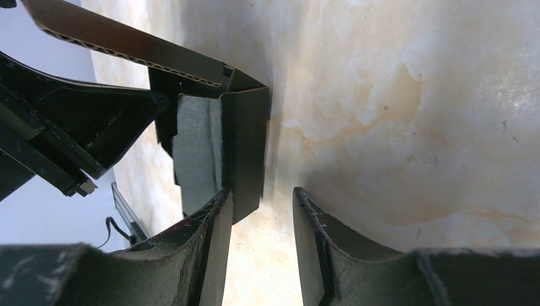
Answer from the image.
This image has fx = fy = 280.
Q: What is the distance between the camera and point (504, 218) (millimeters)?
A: 82 mm
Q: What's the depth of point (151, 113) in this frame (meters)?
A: 0.227 m
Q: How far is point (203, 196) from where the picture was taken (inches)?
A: 6.7 in
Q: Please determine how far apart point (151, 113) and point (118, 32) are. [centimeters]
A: 13.3 cm
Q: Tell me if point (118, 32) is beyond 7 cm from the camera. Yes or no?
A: Yes
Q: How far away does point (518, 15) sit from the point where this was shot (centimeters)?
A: 7.2 cm
